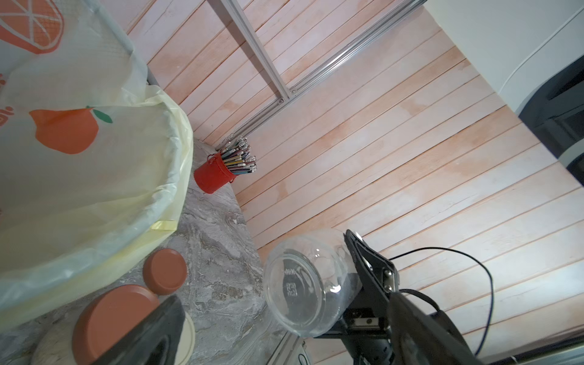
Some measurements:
Aligning the claw with the terracotta lid near (114, 313) in the end effector's frame takes nineteen centimetres left and thirteen centimetres down.
The forward distance from the fingertips along the approach axis to the terracotta lid near (114, 313) is eight centimetres.
